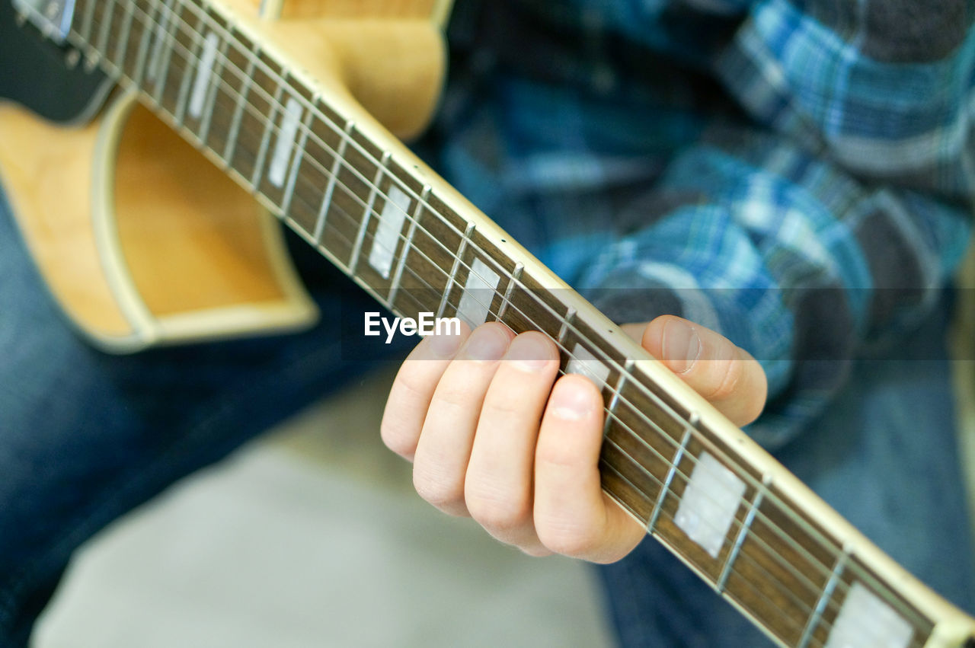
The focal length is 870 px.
the mother of pearl fret inlay seen at (x=709, y=504) width estimate = 2 cm
est. length of the mother of pearl fret inlay seen at (x=709, y=504) = 3 cm
